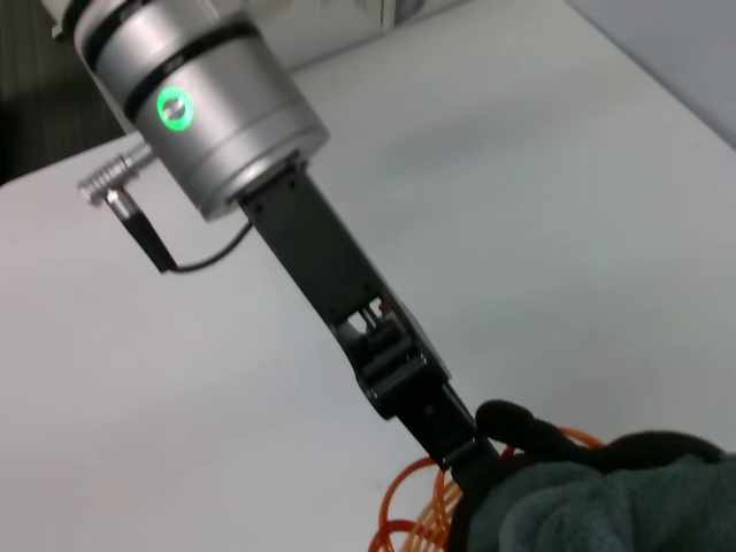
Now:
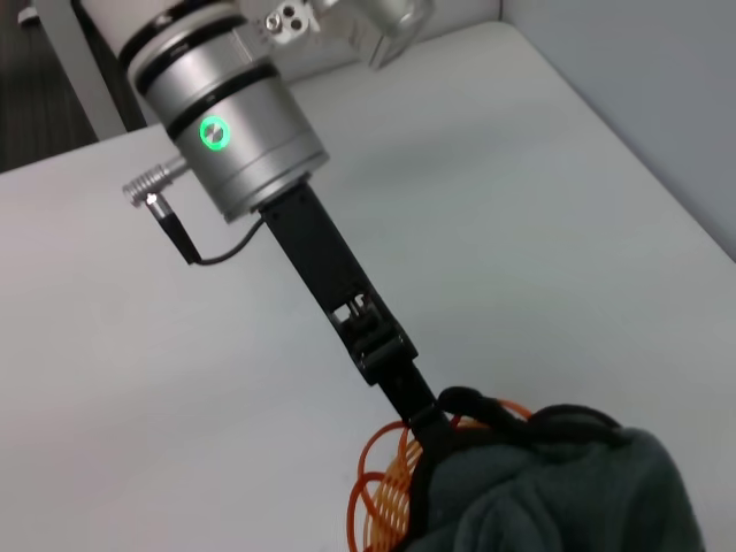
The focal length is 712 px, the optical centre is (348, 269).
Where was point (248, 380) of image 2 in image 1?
[272, 395]
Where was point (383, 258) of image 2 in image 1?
[417, 253]
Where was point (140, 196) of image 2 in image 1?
[99, 193]
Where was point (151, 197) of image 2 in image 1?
[111, 193]
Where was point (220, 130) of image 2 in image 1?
[181, 103]
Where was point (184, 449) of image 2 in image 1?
[203, 474]
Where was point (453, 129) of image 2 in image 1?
[491, 106]
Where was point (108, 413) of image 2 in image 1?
[122, 437]
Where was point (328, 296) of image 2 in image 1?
[332, 305]
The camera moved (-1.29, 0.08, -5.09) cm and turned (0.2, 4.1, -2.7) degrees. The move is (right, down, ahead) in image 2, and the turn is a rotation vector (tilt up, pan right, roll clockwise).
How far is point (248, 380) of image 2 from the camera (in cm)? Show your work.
Same point in image 1: (272, 395)
Lens distortion: small
Corrected for the turn = (272, 395) rotated by (-0.2, -4.1, 2.7) degrees = (214, 394)
Shift in x = 214 - 248 = -34 px
Pixels from centre = 214 - 348 = -134 px
Depth = (focal length * move right - pixels from centre * move ahead) / shift = (712 * (-1.29) - (-134) * (-5.09)) / (-34) = (-918.48 - 682.06) / (-34) = -1600.54 / (-34) = 47.1 cm
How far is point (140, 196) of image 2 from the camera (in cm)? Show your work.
Same point in image 1: (99, 193)
Lens distortion: small
Corrected for the turn = (99, 193) rotated by (-0.2, -4.1, 2.7) degrees = (44, 180)
Shift in x = 44 - 140 = -96 px
Pixels from centre = 44 - 348 = -304 px
Depth = (focal length * move right - pixels from centre * move ahead) / shift = (712 * (-1.29) - (-304) * (-5.09)) / (-96) = (-918.48 - 1547.36) / (-96) = -2465.84 / (-96) = 25.7 cm
